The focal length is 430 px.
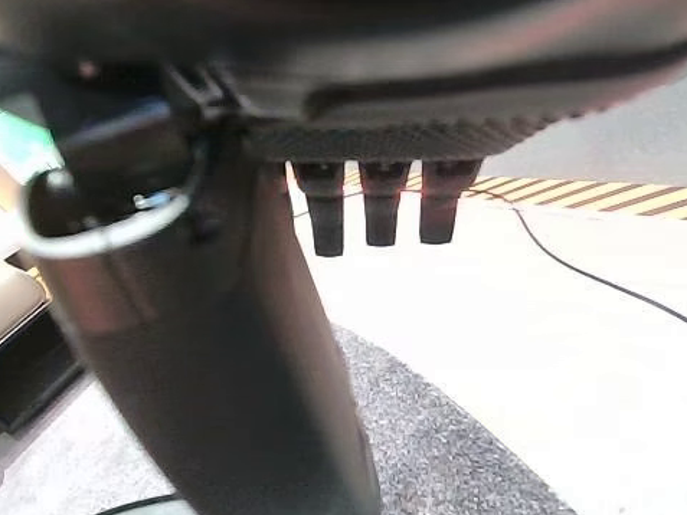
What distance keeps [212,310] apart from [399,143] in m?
0.038

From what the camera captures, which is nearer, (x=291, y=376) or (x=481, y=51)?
(x=481, y=51)

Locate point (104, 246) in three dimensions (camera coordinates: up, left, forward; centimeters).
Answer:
(0.1, 3.2, 5.8)

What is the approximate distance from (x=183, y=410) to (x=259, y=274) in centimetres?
2.6

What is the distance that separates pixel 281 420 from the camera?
74 millimetres

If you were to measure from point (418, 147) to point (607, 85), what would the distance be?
0.082 feet

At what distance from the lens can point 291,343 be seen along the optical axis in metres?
0.074

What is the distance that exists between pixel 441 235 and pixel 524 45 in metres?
0.093

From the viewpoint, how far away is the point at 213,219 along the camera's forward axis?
6.2 centimetres

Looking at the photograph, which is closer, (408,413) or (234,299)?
(234,299)

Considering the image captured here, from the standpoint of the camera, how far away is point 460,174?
10.7 cm

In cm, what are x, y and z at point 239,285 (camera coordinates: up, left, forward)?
(-0.4, 1.6, 6.6)

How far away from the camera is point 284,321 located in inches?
2.87

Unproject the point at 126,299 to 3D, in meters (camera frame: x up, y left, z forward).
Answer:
(-0.006, 0.031, 0.061)

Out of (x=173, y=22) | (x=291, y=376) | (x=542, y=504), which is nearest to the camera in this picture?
(x=173, y=22)

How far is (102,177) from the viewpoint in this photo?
0.059m

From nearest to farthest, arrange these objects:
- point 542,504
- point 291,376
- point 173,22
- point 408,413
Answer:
point 173,22 < point 291,376 < point 542,504 < point 408,413

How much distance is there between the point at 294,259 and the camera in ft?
0.248

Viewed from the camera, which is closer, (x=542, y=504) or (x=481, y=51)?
(x=481, y=51)

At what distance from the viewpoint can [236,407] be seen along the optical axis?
2.79 inches

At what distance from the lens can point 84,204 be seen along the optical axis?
62 mm

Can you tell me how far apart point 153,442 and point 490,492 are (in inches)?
16.21
